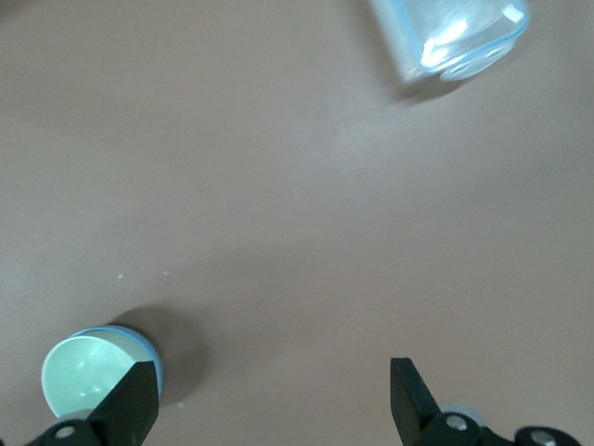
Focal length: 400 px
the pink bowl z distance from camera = Not in the image
